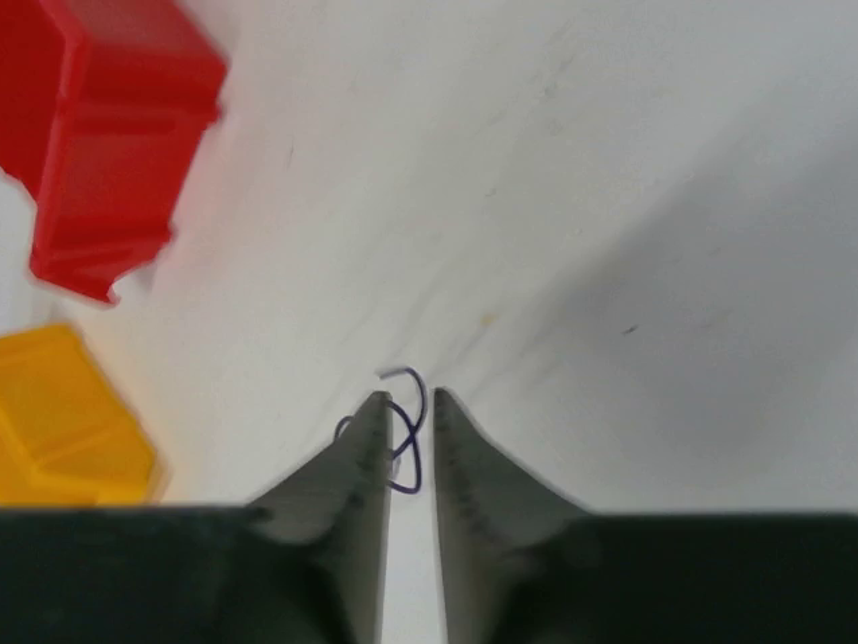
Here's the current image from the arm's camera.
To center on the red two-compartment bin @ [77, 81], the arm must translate left.
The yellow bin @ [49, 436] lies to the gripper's left.
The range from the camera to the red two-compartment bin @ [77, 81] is twenty-three centimetres.
